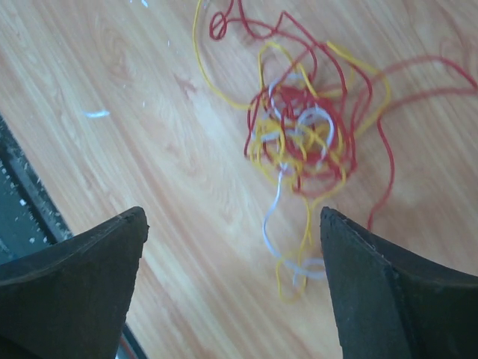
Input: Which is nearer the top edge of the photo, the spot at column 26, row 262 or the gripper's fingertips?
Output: The gripper's fingertips are nearer the top of the photo than the spot at column 26, row 262.
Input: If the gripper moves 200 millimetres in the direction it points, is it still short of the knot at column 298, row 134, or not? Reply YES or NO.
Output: NO
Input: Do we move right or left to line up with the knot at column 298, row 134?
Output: I'd say right.
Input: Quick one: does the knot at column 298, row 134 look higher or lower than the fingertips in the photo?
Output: The knot at column 298, row 134 is higher in the photo.
